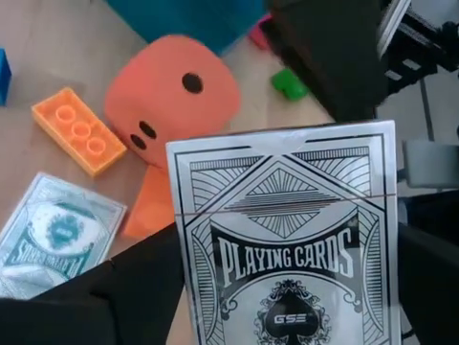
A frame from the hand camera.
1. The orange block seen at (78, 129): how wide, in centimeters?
3.4 cm
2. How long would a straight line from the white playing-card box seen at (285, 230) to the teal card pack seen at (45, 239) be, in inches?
7.7 in
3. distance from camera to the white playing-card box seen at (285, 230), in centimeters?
8.8 cm
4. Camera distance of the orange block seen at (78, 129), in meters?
0.237 m
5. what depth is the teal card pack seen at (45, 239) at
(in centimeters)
20.8 cm
